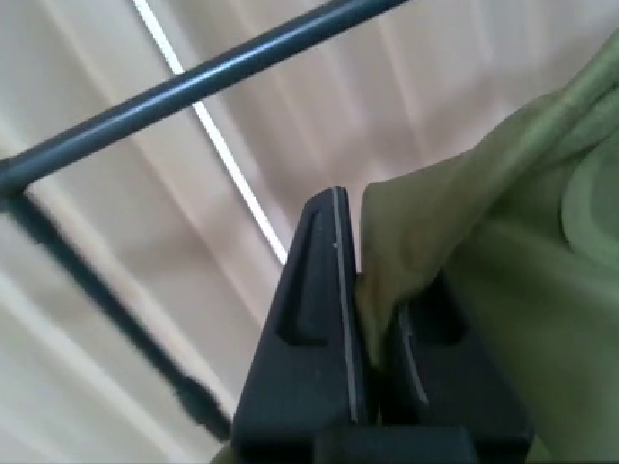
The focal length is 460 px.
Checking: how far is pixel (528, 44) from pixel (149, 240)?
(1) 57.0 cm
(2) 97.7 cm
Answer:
1
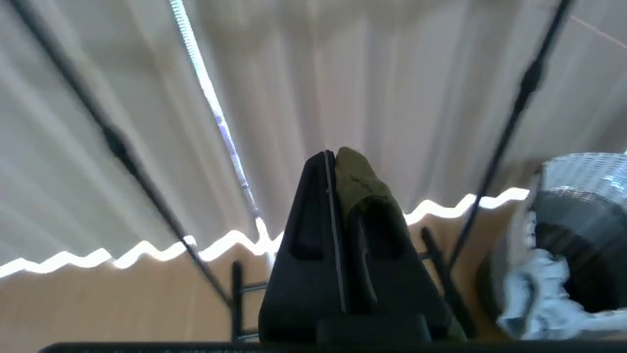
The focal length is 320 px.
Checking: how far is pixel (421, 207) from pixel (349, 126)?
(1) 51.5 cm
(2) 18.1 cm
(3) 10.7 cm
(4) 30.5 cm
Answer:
1
